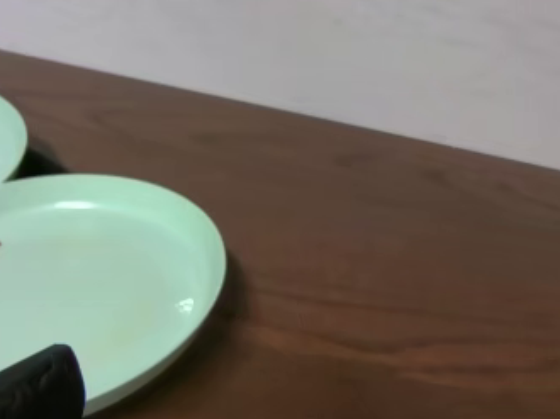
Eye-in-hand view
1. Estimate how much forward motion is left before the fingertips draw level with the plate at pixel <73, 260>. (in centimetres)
approximately 19.7 centimetres
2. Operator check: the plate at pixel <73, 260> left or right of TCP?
left
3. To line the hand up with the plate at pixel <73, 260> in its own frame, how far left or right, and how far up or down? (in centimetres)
left by 15.7 centimetres and down by 9.3 centimetres
